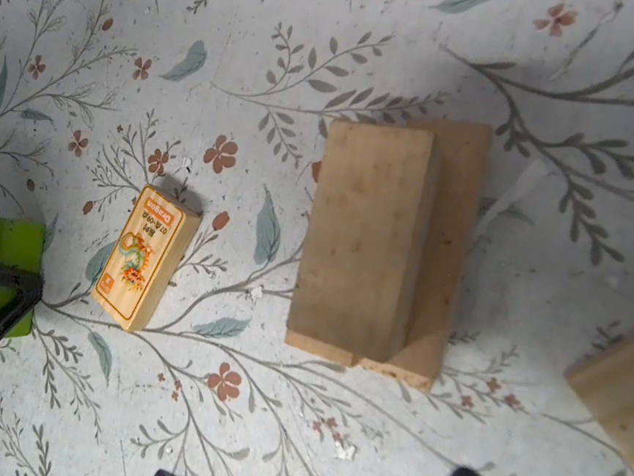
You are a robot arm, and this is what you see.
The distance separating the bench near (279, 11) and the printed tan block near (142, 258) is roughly 12cm.
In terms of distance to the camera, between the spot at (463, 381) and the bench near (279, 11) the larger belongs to the bench near (279, 11).
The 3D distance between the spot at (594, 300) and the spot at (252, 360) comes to 12cm.
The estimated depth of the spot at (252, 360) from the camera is 21cm.
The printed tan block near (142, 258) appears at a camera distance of 22cm.
